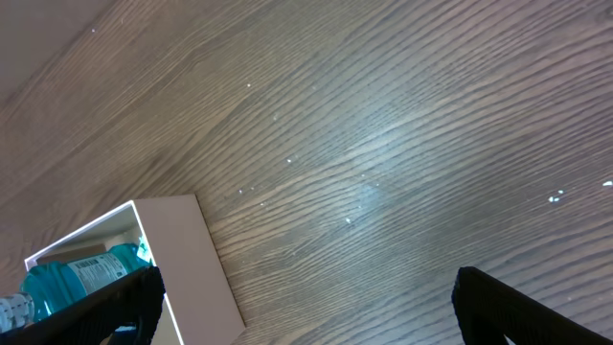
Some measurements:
What forward advance puts the fingertips level with the box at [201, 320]?
Roughly 16 cm

The box is the target. How far do I shift sideways and vertically to align?
11 cm to the left and 21 cm down

To grab the teal bottle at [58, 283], do I steer left or right?
Left

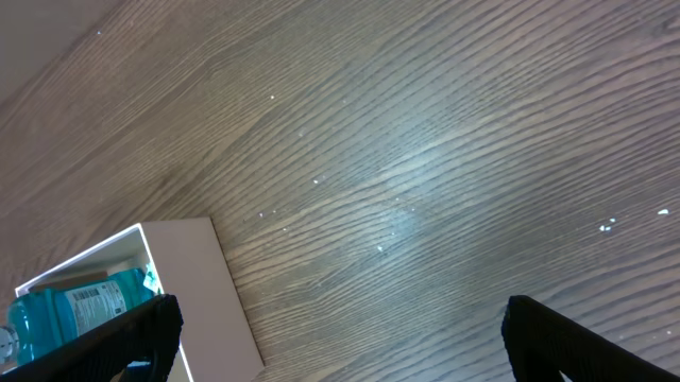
What forward advance puts the fingertips level with the box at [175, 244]?
Roughly 22 cm

To grab the mouthwash bottle, do I steer left or right?
Left

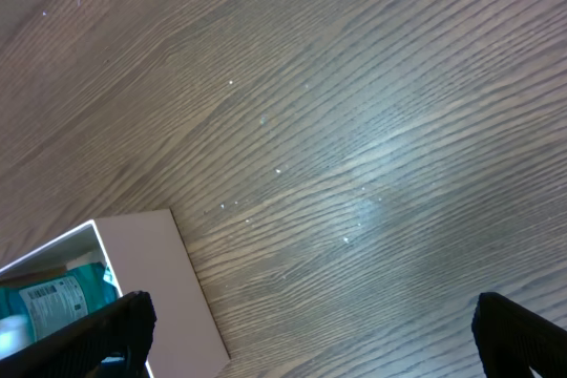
What forward advance puts the fingertips level with the box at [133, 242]?
Roughly 20 cm

To grab the mouthwash bottle, do I steer left or right?
Left

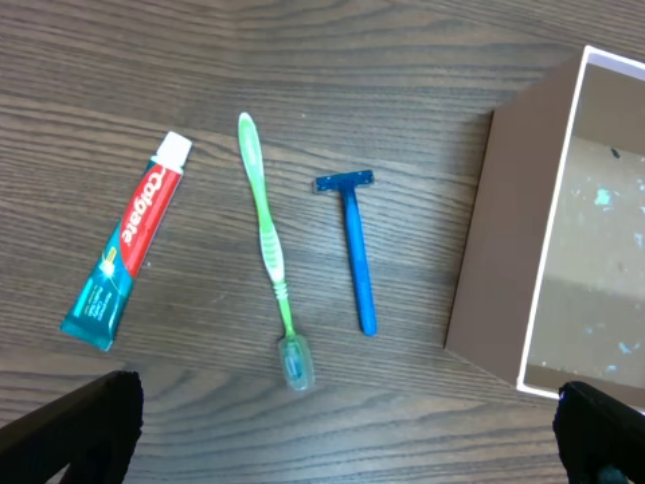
What forward advance puts the fingertips level with the green toothbrush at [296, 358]?
Roughly 15 cm

To grab the green toothbrush, do I steer left or right?
Left

